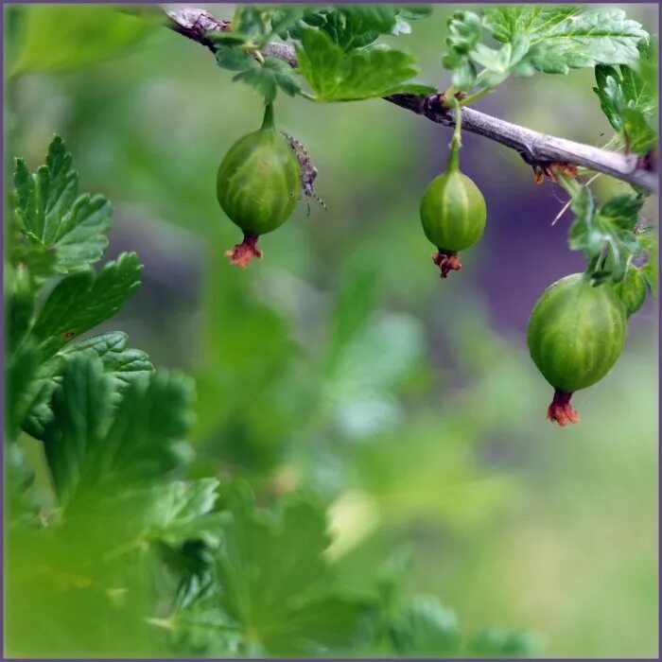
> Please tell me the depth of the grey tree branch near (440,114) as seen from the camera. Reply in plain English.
That's 20 centimetres.
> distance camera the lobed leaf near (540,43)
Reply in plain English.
That's 21 centimetres.
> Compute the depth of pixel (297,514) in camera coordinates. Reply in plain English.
It's about 23 centimetres away.
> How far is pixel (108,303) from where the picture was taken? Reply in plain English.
About 20 centimetres.
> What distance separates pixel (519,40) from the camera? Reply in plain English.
The depth is 20 centimetres.
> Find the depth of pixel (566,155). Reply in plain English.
Approximately 20 centimetres.
